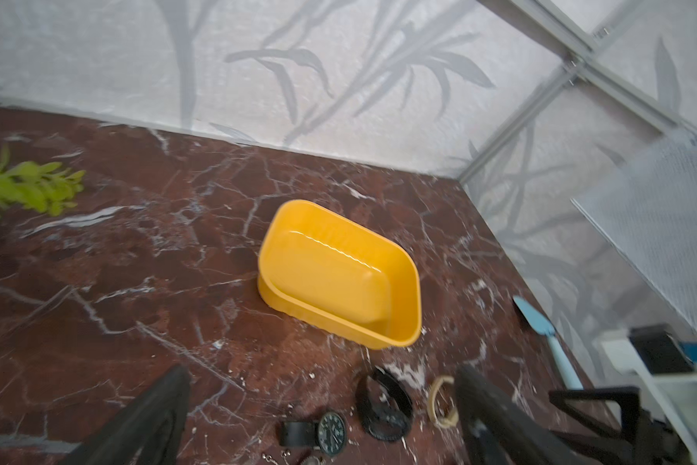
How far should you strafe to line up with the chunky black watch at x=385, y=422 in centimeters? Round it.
right by 7
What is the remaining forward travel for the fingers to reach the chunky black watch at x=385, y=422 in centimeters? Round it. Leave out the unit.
11
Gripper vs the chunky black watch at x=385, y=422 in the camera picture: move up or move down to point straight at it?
down
